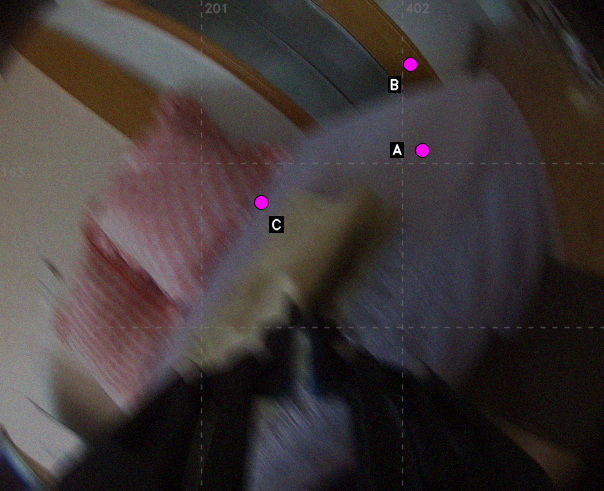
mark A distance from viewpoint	6 in
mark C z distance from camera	18 in
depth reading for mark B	37 in
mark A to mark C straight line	13 in
